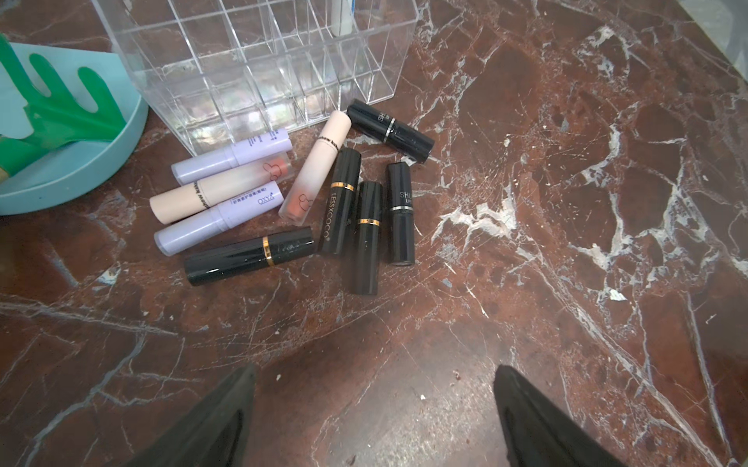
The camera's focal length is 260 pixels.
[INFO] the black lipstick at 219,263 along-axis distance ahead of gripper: 77 mm
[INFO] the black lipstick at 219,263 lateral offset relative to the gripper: left by 96 mm
